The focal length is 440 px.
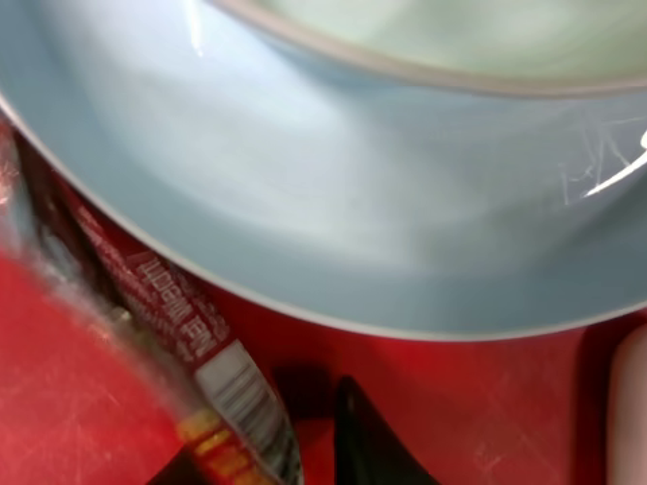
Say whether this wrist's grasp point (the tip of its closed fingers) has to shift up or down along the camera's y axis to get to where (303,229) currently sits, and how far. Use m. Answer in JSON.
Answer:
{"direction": "up", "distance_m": 0.037}

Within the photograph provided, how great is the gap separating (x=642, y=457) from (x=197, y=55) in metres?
0.132

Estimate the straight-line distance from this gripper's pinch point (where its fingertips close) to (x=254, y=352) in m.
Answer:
0.014

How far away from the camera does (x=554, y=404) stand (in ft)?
0.358

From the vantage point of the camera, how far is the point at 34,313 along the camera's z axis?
0.094 m

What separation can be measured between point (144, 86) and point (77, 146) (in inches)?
0.74

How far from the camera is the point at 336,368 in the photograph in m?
0.102

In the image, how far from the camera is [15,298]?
93 millimetres

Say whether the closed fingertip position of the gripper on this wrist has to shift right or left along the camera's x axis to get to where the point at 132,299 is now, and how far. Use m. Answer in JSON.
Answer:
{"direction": "left", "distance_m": 0.030}

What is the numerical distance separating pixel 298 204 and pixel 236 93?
0.084ft

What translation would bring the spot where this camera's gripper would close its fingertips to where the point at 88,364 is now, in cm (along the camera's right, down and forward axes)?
(-4.7, -0.6, 0.1)

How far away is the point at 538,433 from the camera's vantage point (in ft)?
0.360

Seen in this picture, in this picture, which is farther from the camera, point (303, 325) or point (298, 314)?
point (303, 325)

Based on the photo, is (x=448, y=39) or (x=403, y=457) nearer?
(x=403, y=457)

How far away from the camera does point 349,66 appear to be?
87mm

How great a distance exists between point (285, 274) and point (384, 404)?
45mm

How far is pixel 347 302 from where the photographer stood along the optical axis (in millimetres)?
83

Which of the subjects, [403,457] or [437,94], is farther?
[437,94]

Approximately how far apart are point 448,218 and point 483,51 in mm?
34

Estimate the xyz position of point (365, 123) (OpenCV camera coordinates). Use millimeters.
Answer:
(9, -24, 90)

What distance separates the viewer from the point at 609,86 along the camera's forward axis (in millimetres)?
91

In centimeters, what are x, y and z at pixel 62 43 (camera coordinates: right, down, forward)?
(-4.8, -3.7, 7.8)

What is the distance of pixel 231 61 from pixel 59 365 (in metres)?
0.077

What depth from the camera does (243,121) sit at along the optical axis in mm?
88

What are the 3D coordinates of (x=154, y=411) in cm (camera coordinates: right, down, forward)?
(-3.9, 3.9, 9.9)
